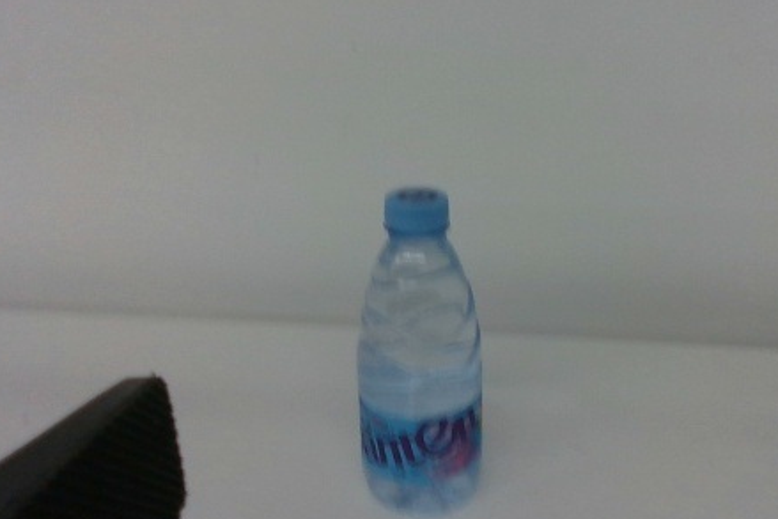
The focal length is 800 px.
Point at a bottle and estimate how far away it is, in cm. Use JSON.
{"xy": [420, 371], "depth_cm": 37.9}
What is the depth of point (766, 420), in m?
0.51
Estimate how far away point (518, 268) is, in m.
0.64
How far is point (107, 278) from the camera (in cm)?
66.4
